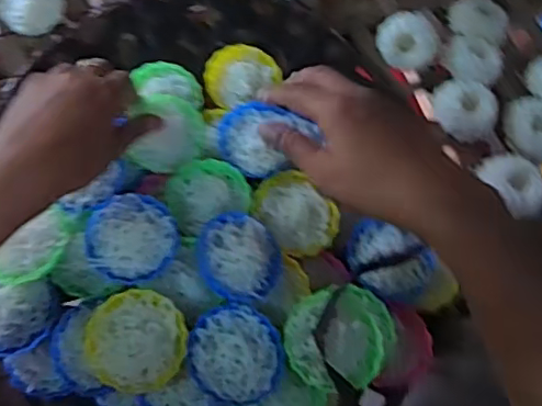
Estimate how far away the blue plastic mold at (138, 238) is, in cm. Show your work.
Edge pixels: (83, 237), (180, 238)
Actual size: about 6.5 cm
Apparent size = sqrt((180 - 83)^2 + (238 - 237)^2) = 97 px
Focal length: about 640 px
Distance = focal length * actual size / apparent size = 640 * 6.5 / 97 = 42.9 cm
